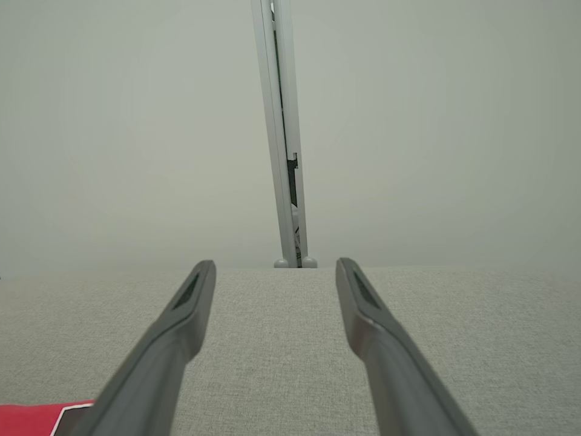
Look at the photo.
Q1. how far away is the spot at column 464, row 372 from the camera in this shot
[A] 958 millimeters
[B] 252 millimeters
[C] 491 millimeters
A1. [B]

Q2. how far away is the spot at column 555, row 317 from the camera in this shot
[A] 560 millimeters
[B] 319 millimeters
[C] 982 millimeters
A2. [B]

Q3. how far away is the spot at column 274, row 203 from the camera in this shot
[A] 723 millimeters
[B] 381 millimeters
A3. [A]

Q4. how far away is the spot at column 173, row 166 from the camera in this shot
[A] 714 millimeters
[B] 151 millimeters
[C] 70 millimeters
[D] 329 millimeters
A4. [A]

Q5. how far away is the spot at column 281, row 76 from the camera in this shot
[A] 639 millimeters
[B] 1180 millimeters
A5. [A]

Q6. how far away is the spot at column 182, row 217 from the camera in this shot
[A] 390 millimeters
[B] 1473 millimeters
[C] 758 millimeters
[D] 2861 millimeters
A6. [C]

